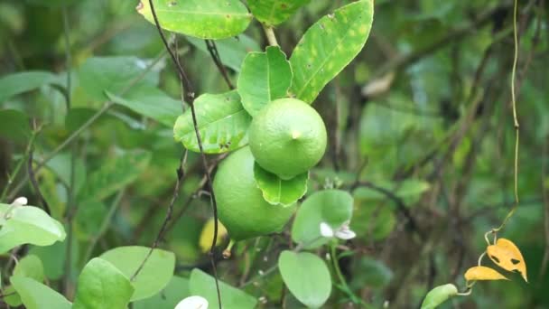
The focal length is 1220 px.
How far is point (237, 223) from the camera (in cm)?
76.9
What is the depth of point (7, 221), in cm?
73.5
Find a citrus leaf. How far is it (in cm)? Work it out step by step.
Pixel: (215, 124)
Edge pixels: (173, 135), (248, 115)
Size in the image = sqrt((248 - 173)^2 + (135 - 115)^2) = 78 px
True size: about 4.9 cm
Depth = focal length * true size / size in the image = 1220 * 4.9 / 78 = 76.6 cm
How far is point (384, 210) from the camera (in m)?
1.17
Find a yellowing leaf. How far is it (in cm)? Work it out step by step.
Pixel: (507, 257)
Edge pixels: (491, 245), (527, 279)
Size in the image = sqrt((527 - 491)^2 + (279 - 245)^2) = 50 px
True size: about 3.2 cm
Depth = focal length * true size / size in the image = 1220 * 3.2 / 50 = 78.1 cm
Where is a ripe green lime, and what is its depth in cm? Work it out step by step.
Pixel: (246, 200)
Edge pixels: (224, 160), (264, 234)
Size in the image = sqrt((264 - 224)^2 + (234 - 160)^2) = 84 px
True size: about 5.3 cm
Depth = focal length * true size / size in the image = 1220 * 5.3 / 84 = 77.0 cm
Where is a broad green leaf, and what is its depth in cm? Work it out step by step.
Pixel: (114, 75)
Edge pixels: (79, 79), (157, 72)
Size in the image = sqrt((157 - 79)^2 + (79 - 72)^2) = 78 px
True size: about 6.3 cm
Depth = focal length * true size / size in the image = 1220 * 6.3 / 78 = 98.5 cm
